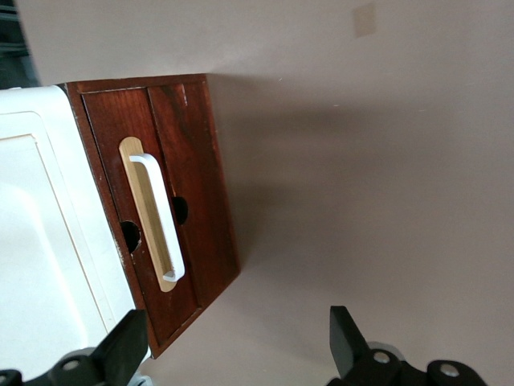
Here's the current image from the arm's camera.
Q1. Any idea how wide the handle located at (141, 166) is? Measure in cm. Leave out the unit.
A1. 4.0

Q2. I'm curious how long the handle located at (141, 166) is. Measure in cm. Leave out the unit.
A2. 18.7

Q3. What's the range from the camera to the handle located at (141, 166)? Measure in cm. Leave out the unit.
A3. 36.8

